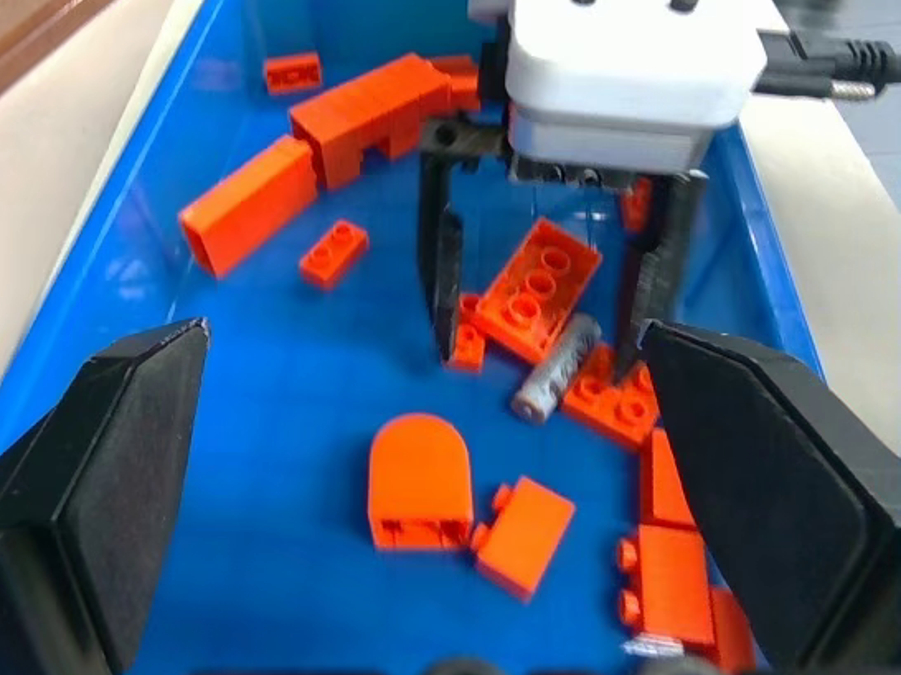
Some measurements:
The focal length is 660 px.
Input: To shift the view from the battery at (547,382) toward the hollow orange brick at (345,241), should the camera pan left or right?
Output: left
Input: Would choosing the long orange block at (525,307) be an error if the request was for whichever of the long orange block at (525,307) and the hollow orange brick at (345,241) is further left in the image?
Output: yes
